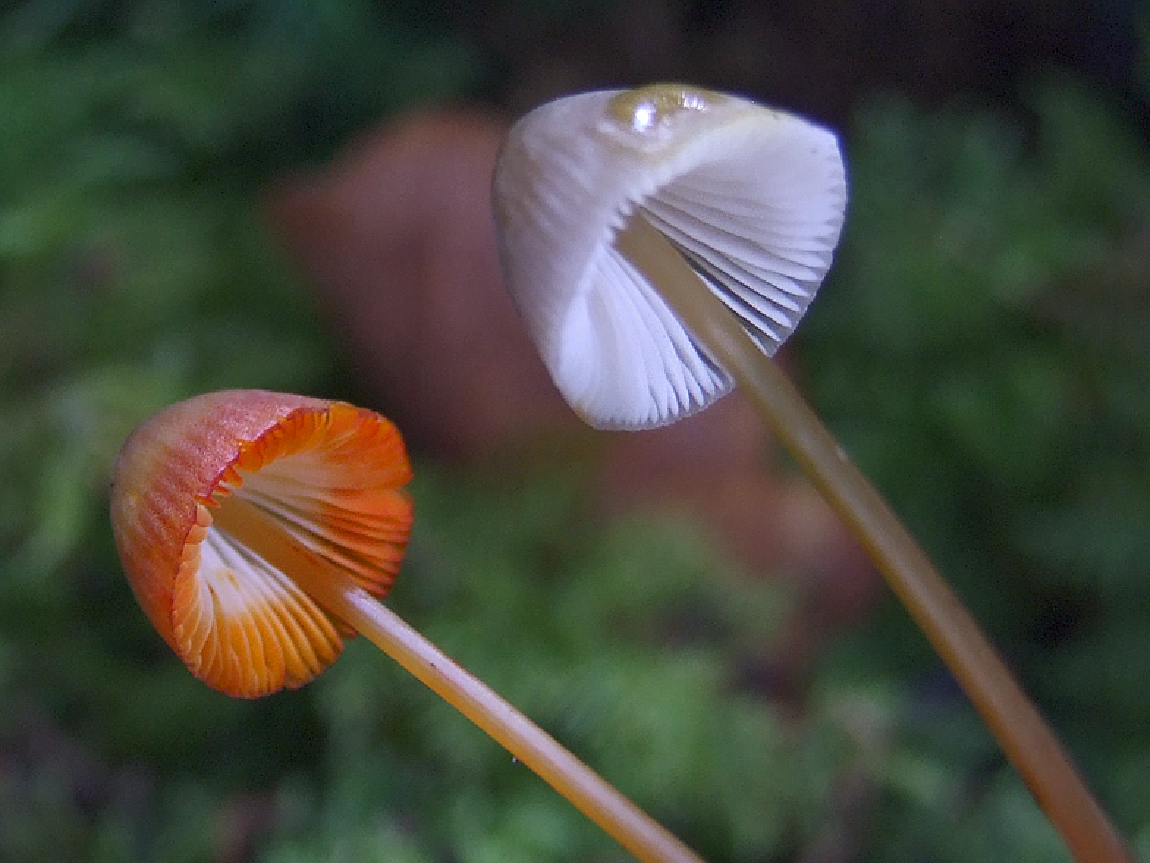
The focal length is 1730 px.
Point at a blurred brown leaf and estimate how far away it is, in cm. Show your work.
Pixel: (492, 369)
Opposite edges: (298, 179), (861, 611)
Apparent size = sqrt((861 - 298)^2 + (611 - 179)^2) = 710 px
True size ≈ 3.6 cm
Distance from the camera = focal length * true size / apparent size = 1730 * 3.6 / 710 = 8.8 cm
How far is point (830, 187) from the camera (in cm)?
5.2
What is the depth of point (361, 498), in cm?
5.5
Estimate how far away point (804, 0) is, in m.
0.106
